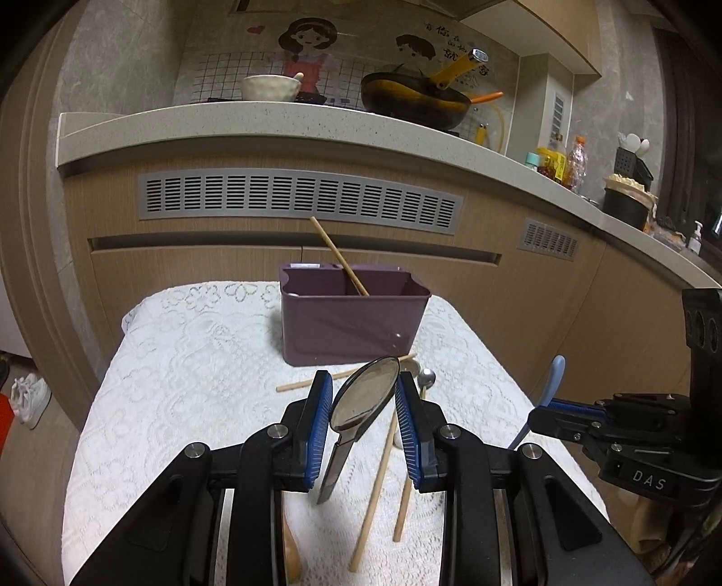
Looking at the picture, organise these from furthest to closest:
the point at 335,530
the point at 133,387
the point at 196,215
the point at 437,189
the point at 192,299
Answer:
the point at 437,189, the point at 192,299, the point at 196,215, the point at 133,387, the point at 335,530

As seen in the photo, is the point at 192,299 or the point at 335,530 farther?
the point at 192,299

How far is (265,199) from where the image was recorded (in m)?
0.405

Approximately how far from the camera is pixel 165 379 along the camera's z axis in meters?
0.273

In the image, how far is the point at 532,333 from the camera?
0.780 m

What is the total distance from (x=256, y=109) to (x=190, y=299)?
328mm

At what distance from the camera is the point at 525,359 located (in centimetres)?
84.9

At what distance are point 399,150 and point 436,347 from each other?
323 mm

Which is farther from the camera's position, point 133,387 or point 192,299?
point 192,299

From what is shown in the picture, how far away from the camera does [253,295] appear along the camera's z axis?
1.468 feet

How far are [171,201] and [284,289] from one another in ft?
0.897

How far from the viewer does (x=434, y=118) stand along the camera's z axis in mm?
561

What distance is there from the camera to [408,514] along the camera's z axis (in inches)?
7.83

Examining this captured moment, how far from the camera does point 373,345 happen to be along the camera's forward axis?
0.367 meters

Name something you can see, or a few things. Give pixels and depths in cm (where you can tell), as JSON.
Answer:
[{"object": "metal spoon", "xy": [366, 399]}, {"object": "purple utensil box", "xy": [352, 327], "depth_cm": 33.9}, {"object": "vent grille", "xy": [298, 201], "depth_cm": 42.1}]

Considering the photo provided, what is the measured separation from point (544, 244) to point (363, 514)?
719mm

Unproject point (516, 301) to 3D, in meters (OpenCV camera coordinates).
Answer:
(0.423, -0.009, 0.677)

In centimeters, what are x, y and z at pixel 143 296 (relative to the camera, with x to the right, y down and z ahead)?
(-42.6, -1.5, 41.9)
